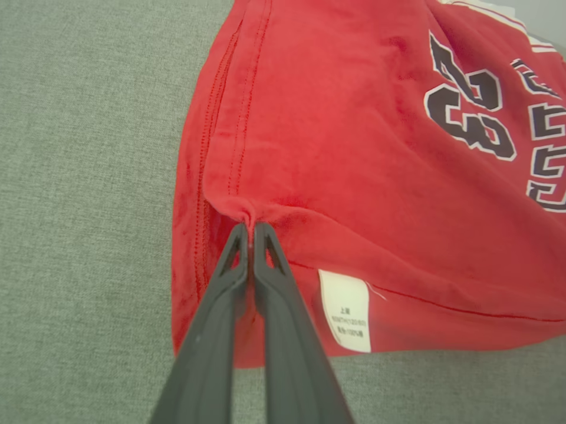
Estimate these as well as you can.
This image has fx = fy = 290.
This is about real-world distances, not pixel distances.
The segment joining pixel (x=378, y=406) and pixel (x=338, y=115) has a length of 170 mm.
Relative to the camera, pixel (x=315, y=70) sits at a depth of 201 mm.
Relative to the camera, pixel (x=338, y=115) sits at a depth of 192 mm.
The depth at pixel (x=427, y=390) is 156 mm.
